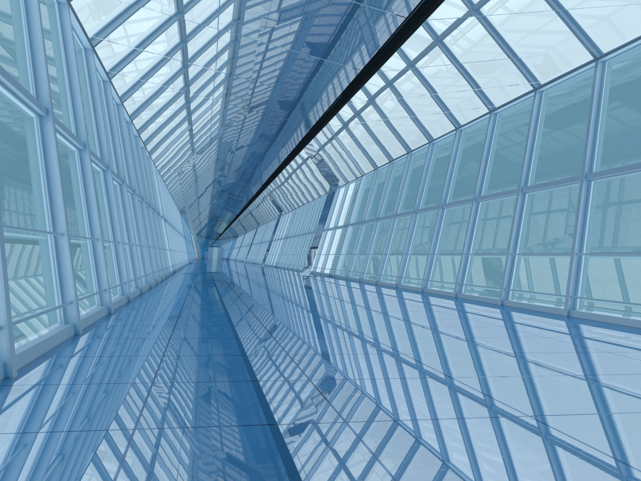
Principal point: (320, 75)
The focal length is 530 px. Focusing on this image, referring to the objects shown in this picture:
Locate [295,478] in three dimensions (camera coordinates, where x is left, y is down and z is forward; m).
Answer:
(0.09, 1.49, 1.95)

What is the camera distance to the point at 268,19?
7.30 meters

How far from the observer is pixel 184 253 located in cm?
2272

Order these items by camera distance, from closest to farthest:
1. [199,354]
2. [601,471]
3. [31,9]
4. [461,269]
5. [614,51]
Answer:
[601,471]
[199,354]
[31,9]
[614,51]
[461,269]

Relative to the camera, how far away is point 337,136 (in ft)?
44.0

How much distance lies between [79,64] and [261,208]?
1553 cm

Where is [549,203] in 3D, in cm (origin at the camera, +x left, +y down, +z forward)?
(-1684, 946, 3901)

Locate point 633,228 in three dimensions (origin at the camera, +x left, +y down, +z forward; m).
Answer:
(-24.50, 12.01, 41.45)

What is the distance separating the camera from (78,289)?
1575 cm

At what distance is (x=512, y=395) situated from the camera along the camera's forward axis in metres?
3.27

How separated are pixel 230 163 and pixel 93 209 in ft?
37.7

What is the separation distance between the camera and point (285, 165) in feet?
58.5

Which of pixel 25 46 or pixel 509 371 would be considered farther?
pixel 25 46

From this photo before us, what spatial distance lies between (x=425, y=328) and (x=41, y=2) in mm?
31637

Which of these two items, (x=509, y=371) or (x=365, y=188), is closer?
(x=509, y=371)

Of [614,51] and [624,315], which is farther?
[624,315]

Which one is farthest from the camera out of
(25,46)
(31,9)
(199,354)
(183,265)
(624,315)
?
(25,46)

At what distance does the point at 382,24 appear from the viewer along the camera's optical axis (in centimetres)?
672

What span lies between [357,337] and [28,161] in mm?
21285

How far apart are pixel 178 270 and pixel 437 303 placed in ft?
50.2

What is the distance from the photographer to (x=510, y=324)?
23.2 ft

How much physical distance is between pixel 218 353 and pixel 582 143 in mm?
44682

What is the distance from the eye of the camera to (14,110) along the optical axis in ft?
86.1
